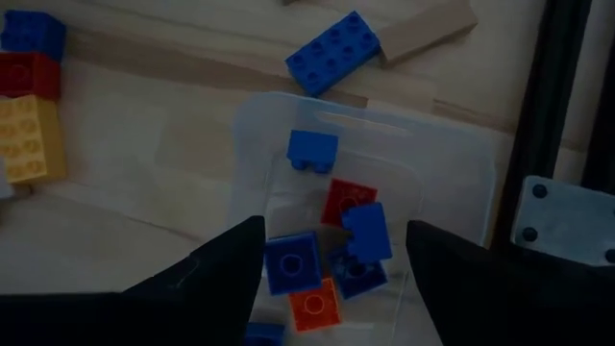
Comparing the spot at (189, 135) and the spot at (367, 263), the smaller distance from the camera belongs to the spot at (367, 263).
The spot at (220, 124) sits 10 inches from the camera.
Along the camera's viewing axis, the spot at (3, 74) is 9 inches out.
